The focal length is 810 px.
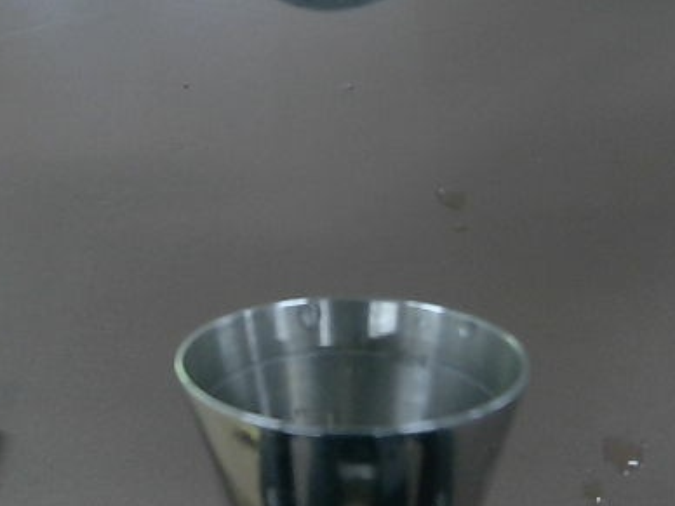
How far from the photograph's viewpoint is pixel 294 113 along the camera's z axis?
1.413 ft

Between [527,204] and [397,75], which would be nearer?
[527,204]

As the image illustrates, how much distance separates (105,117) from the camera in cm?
44.0

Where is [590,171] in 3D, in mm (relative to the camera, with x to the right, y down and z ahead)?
(117, -38, 382)

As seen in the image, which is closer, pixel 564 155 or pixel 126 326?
pixel 126 326

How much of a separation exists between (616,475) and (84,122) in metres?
0.316

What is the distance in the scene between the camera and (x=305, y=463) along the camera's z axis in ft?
0.341

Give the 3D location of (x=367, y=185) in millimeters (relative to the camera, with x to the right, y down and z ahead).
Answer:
(14, -32, 385)

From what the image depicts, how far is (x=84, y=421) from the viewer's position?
0.978 ft

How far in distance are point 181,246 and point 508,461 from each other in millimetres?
168

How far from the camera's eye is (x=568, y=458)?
27.9 centimetres

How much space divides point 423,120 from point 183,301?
0.162m

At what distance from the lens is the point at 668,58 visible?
1.458ft

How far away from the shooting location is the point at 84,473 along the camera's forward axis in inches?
11.15

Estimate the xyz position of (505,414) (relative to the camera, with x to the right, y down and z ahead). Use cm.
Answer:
(2.3, 2.2, 11.4)

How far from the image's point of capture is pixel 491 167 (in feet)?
1.275

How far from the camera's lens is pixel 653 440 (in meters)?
0.283

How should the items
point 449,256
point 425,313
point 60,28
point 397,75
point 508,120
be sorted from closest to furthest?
point 425,313, point 449,256, point 508,120, point 397,75, point 60,28

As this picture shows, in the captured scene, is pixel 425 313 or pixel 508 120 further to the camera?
pixel 508 120

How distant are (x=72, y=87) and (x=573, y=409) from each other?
13.03 inches

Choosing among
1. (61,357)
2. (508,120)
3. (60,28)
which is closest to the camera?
(61,357)

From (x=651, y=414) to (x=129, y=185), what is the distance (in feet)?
0.826

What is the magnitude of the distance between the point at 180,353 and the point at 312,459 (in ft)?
0.091
